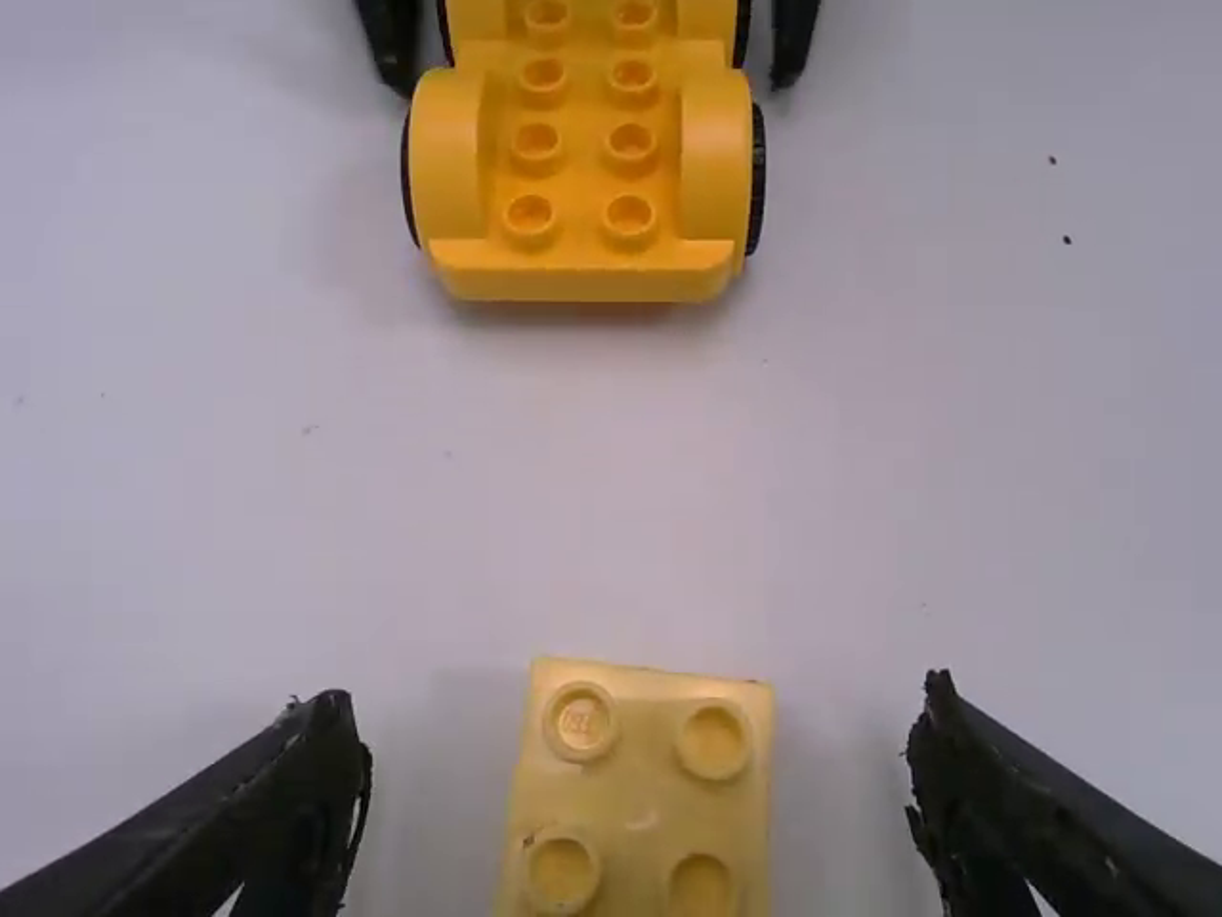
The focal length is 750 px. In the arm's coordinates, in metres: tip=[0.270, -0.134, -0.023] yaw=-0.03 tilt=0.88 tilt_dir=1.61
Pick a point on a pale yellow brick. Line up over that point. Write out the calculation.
Pale yellow brick: at (640, 812)
Going straight down, the gripper lands at: (631, 736)
Gap right in the image ≈ 0.001 m
Gap up in the image ≈ -0.009 m
Image right, in the arm's axes = (cos(yaw), sin(yaw)) = (cos(-0.03), sin(-0.03)) = (1.000, -0.030)
Image up, in the arm's axes = (-sin(yaw), cos(yaw)) = (0.030, 1.000)
Move = gap right × image right + gap up × image up = 0.001 × (1.000, -0.030) + (-0.009) × (0.030, 1.000) = (0.001, -0.009) m
Target = tip + move = (0.270, -0.134) + (0.001, -0.009) = (0.271, -0.143) m
Distance to move = √(0.001² + (-0.009)²) = 0.009 m
Already lined up (within 0.02 m)? 0.009 < 0.02, so yes
